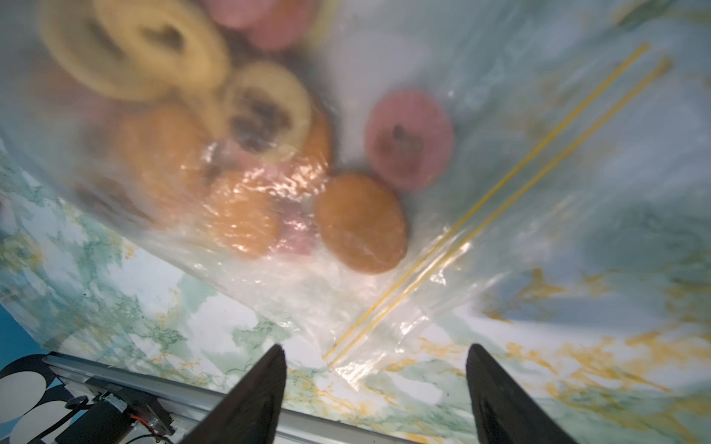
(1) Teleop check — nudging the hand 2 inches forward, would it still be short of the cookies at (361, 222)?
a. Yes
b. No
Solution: b
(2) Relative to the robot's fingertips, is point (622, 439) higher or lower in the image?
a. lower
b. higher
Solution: a
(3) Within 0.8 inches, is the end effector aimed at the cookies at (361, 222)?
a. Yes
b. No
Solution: b
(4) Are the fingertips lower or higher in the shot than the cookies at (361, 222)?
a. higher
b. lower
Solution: b
